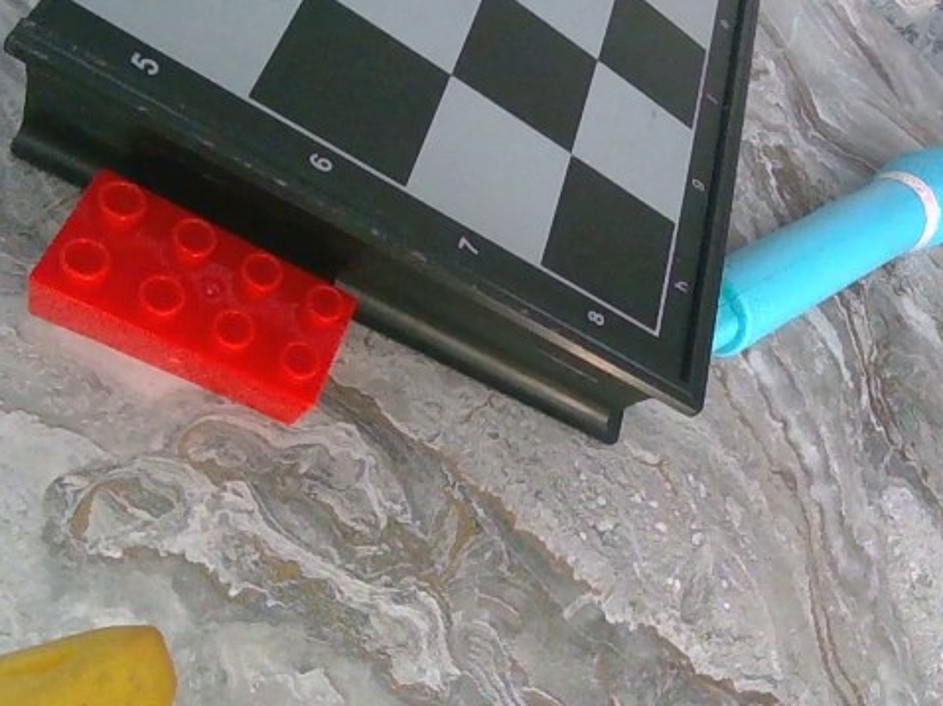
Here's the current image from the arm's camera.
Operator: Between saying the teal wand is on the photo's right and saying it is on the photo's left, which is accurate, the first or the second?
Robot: the first
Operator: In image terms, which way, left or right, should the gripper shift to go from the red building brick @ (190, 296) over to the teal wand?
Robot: right
